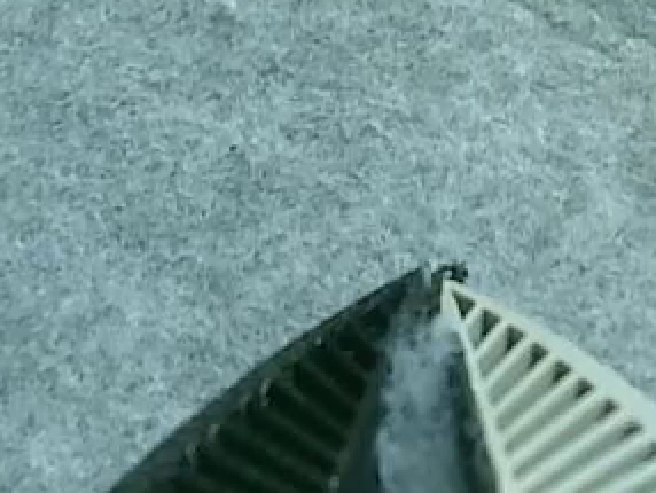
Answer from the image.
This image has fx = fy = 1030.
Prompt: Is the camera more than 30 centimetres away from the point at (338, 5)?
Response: No.

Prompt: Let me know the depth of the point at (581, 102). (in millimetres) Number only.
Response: 180

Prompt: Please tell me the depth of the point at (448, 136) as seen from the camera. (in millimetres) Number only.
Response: 183

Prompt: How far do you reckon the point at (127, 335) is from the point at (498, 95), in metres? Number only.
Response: 0.077

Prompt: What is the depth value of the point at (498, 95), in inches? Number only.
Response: 7.2

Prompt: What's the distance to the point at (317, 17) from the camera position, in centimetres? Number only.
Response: 19.3

